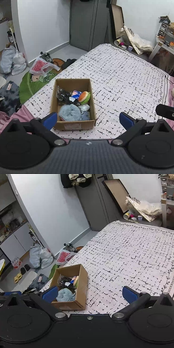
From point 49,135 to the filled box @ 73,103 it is 324 mm.
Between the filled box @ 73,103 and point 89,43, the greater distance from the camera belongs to point 89,43.
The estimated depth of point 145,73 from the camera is 635 mm.
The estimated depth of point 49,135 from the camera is 65 mm.
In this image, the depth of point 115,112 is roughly 421 mm.
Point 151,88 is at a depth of 526 mm.
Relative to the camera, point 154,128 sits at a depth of 67 mm.
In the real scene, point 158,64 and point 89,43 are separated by 1132 mm, point to point.
